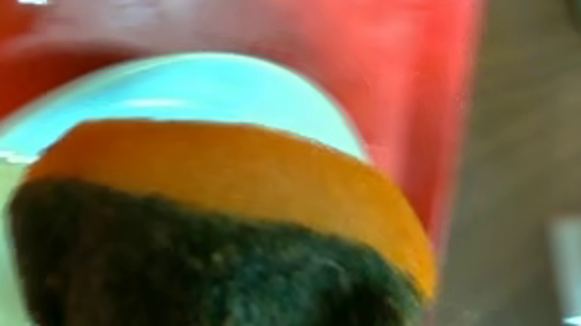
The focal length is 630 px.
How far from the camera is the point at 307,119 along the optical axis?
0.657 ft

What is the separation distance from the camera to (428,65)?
0.25 metres

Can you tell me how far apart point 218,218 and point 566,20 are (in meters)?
0.33

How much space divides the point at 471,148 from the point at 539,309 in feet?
0.70

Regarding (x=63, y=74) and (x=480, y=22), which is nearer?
(x=63, y=74)

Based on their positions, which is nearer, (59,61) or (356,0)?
(59,61)

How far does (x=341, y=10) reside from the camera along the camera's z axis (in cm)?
20.8

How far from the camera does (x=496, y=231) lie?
36.7 cm

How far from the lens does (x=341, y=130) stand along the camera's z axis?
0.22 meters

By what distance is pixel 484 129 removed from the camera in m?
0.32

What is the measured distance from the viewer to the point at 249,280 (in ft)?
0.23

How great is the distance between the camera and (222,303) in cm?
6.8

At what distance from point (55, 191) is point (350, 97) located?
158 millimetres

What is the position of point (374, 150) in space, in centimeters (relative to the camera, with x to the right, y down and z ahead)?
(2.9, -0.4, 24.5)

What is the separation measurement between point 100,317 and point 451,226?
0.27m

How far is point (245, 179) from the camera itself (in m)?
0.08

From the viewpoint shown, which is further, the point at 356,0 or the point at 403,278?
the point at 356,0

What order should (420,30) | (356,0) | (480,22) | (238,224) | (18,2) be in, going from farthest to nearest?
(480,22)
(420,30)
(356,0)
(18,2)
(238,224)

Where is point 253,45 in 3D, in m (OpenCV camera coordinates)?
(-0.011, -0.033, 0.182)

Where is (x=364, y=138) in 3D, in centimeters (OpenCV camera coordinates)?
(2.5, -0.8, 23.8)

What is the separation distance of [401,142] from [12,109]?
161 mm

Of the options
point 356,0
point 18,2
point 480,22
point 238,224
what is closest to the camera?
point 238,224
